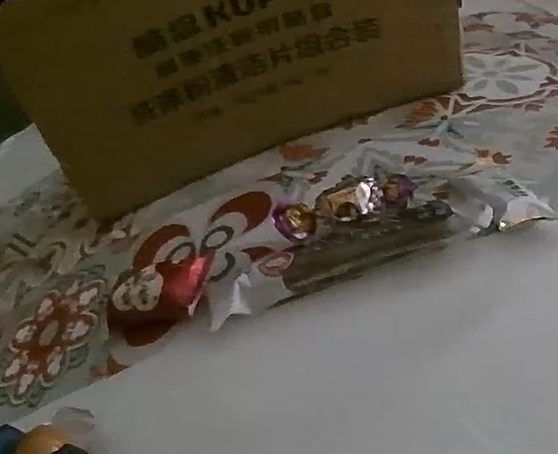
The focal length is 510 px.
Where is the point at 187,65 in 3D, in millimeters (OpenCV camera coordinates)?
(-50, -84, 254)

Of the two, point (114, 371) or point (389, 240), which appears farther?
point (114, 371)

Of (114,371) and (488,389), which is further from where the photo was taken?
(114,371)

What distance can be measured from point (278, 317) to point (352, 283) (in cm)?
3.0

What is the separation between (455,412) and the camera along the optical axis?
13.0cm

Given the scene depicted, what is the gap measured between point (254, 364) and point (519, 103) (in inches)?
7.71

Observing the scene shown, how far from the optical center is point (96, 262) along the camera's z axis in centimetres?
27.6

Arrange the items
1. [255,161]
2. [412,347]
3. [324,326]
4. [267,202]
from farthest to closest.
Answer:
1. [255,161]
2. [267,202]
3. [324,326]
4. [412,347]

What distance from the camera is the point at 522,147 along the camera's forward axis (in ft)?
0.72

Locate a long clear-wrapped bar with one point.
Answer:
(369, 248)

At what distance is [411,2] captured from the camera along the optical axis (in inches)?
9.71

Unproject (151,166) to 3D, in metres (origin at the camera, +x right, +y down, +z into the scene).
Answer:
(-0.072, -0.037, 0.285)

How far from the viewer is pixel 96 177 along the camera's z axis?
0.28 meters

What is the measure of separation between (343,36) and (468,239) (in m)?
0.13

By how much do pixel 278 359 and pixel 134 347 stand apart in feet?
0.23

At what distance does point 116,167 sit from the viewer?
28.1 centimetres

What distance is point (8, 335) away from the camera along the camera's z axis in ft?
0.87

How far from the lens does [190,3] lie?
234 millimetres
